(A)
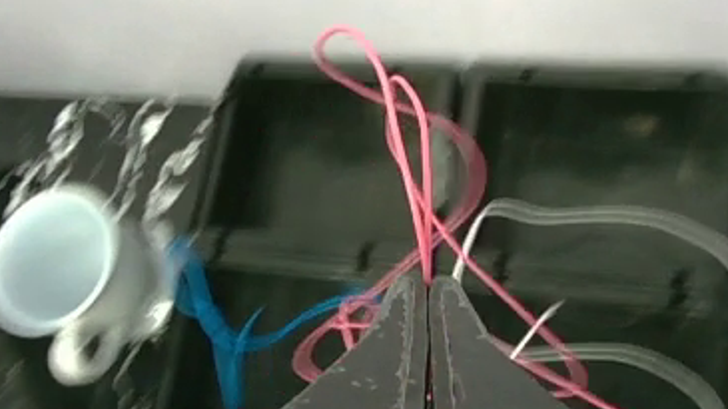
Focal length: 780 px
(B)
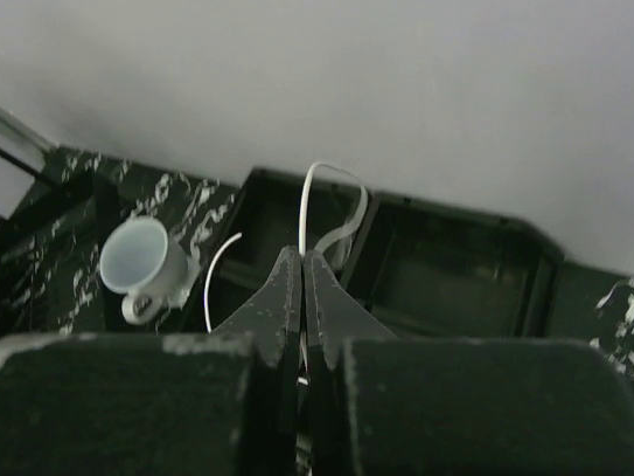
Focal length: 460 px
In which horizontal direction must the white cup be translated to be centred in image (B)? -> right
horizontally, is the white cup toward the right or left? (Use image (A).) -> left
